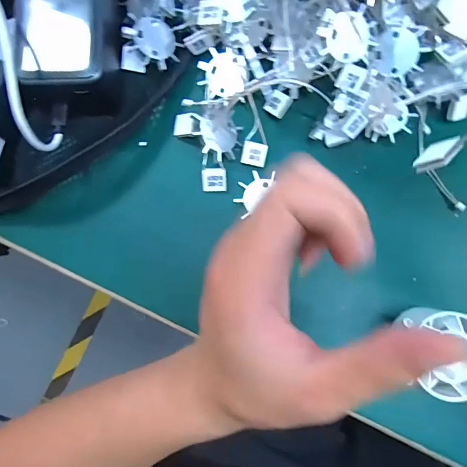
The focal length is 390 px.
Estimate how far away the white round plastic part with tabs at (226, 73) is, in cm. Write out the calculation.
Endpoints: (213, 48), (213, 99)
Physical size ≈ 3.6 cm
Size in the image = 99 - 48 = 51 px
Distance from the camera = focal length · physical size / size in the image = 390 · 3.6 / 51 = 27.5 cm
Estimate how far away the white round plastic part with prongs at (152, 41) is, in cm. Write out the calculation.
Endpoints: (124, 44), (178, 44)
Physical size ≈ 3.8 cm
Size in the image = 178 - 124 = 54 px
Distance from the camera = focal length · physical size / size in the image = 390 · 3.8 / 54 = 27.4 cm
